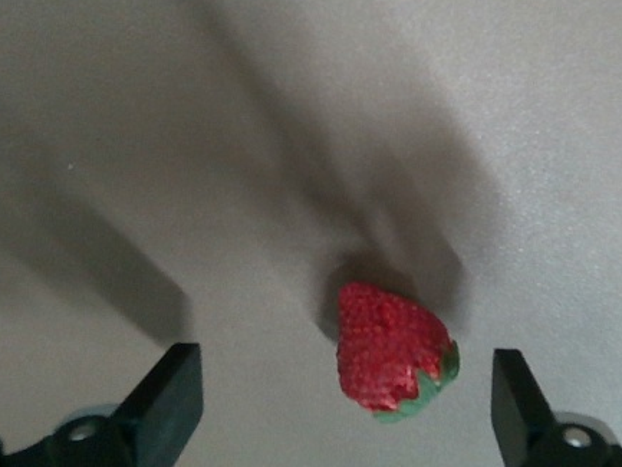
the red strawberry seen at (398, 358) measured width (cm) = 3
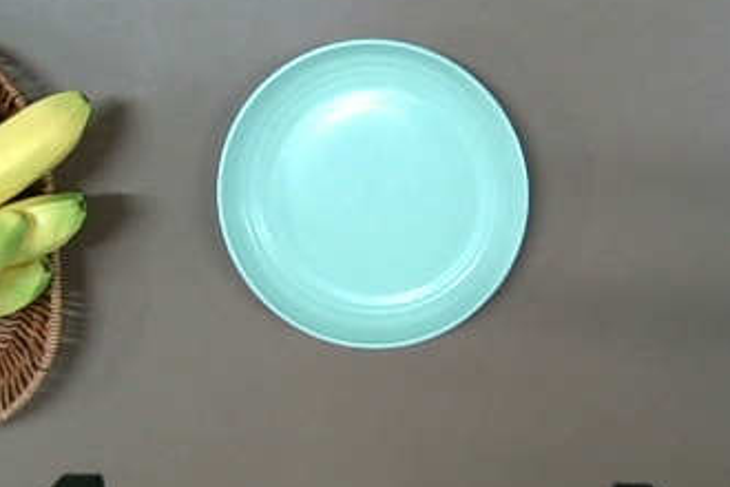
the mint-green plate seen at (372, 173) measured width (cm) = 20
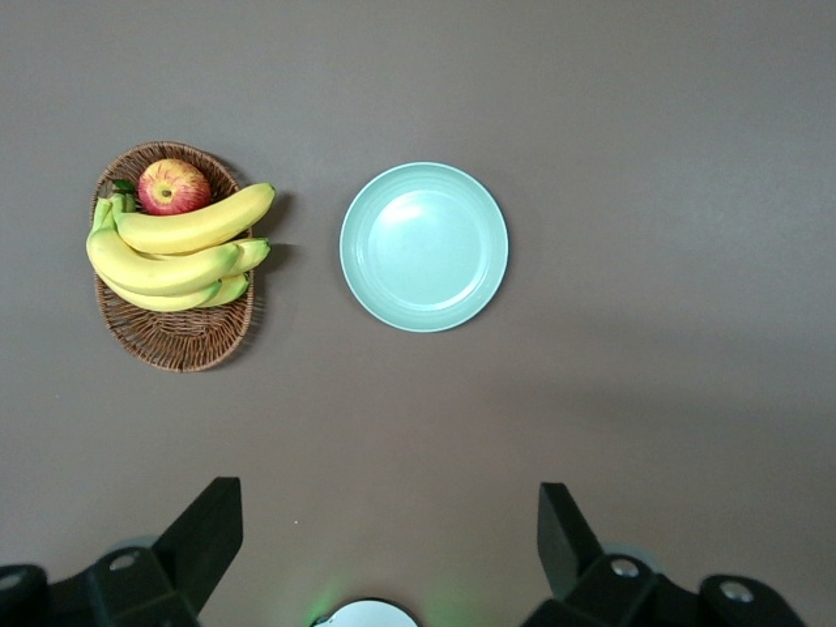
the apple seen at (173, 186) measured width (cm) = 8
